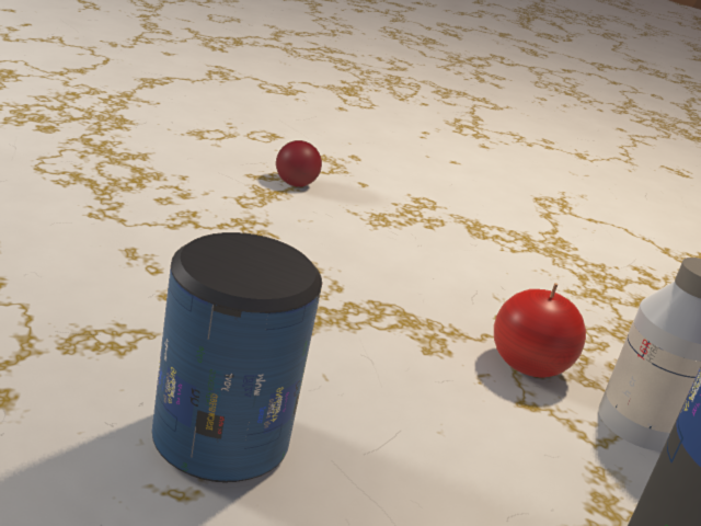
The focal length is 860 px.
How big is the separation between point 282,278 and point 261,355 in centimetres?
3.8

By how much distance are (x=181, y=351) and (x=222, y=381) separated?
25mm

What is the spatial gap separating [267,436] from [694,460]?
0.20m

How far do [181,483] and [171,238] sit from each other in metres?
0.27

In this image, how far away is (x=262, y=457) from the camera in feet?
1.43

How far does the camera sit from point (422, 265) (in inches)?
27.70

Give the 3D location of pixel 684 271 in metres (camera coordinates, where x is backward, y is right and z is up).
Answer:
(-0.508, 0.197, -0.005)

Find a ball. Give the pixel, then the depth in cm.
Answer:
[298,163], 77.0 cm

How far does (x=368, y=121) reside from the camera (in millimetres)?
1016

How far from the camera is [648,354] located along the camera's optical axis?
0.52m

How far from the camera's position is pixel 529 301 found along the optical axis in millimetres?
566

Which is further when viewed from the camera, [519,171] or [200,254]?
[519,171]

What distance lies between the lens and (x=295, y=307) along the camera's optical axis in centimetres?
39.7

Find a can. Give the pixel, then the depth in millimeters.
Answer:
(233,354), 397 millimeters

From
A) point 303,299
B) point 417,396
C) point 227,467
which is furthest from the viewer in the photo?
point 417,396

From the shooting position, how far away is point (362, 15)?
1558 millimetres

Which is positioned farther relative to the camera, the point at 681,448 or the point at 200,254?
the point at 200,254

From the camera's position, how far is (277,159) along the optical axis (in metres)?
0.78

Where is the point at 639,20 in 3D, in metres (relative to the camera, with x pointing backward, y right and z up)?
(-2.201, 0.740, 0.622)
